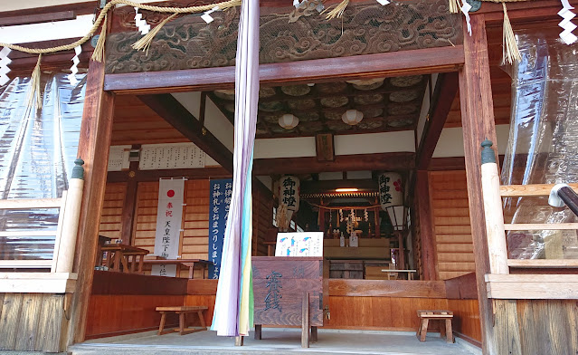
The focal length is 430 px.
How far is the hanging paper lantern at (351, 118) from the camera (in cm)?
696.9
